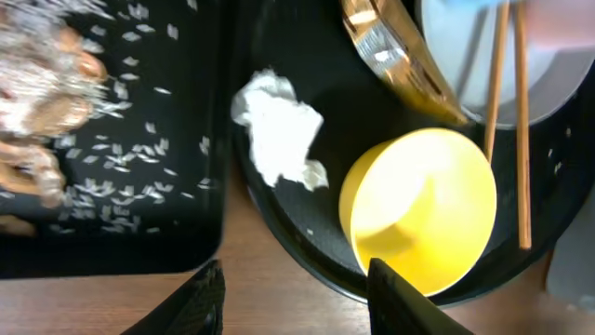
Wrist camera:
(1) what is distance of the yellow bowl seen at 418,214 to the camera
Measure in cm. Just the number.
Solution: 26.1
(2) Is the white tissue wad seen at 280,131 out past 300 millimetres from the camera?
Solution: No.
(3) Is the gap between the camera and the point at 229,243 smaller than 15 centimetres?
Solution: No.
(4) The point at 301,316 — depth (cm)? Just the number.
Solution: 25.3
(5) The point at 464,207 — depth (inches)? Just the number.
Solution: 9.4
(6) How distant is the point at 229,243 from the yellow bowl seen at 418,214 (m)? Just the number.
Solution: 0.161
